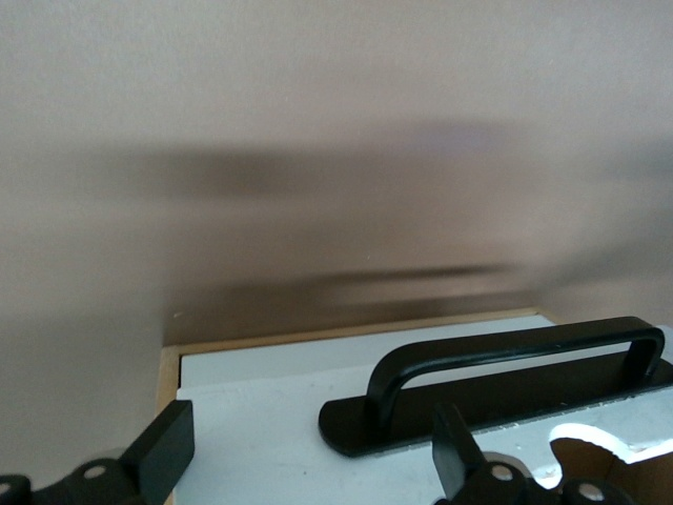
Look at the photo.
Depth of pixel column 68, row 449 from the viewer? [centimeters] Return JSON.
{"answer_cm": 28.6}
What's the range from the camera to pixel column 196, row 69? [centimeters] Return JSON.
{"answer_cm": 22.3}
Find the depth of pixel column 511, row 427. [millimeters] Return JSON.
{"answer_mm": 196}
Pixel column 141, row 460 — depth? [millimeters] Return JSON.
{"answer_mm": 114}
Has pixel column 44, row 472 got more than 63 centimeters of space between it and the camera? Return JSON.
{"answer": false}
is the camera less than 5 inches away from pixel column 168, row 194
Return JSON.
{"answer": false}
